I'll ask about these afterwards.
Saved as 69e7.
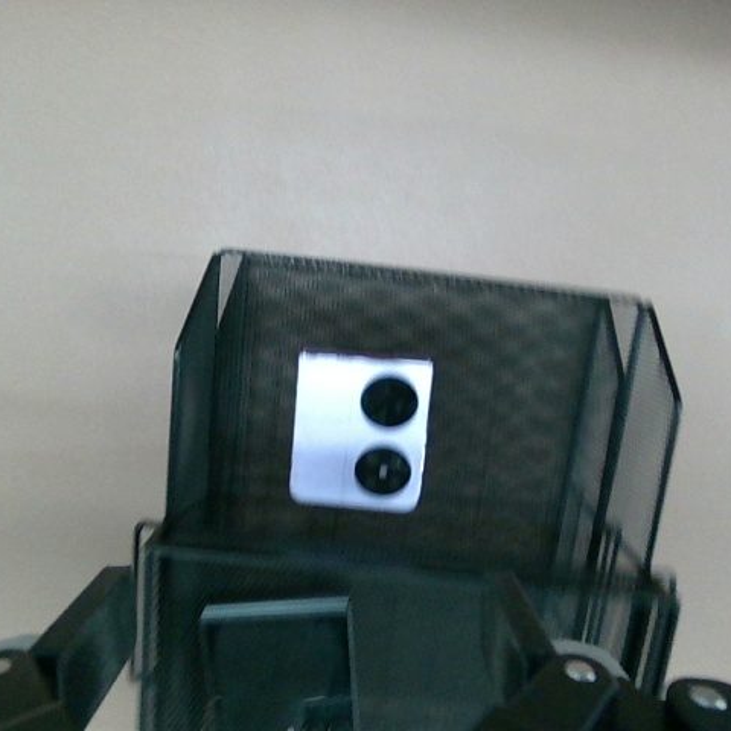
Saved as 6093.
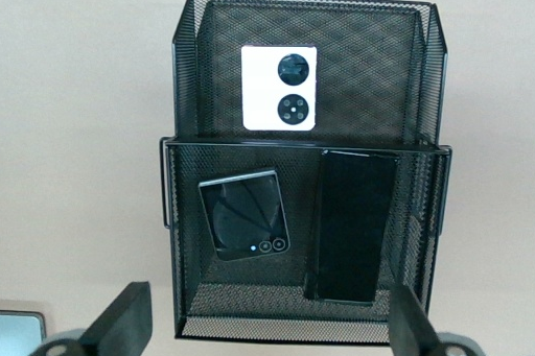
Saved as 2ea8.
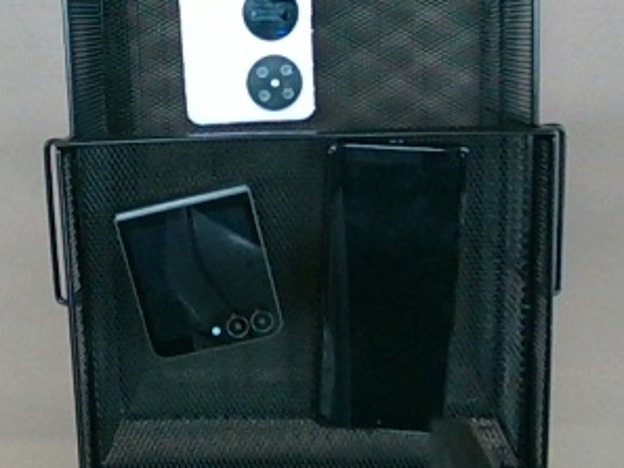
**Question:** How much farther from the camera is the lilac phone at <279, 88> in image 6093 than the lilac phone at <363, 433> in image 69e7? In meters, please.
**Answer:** 0.080

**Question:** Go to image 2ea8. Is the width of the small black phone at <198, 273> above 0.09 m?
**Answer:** no

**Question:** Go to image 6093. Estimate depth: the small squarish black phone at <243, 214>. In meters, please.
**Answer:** 0.377

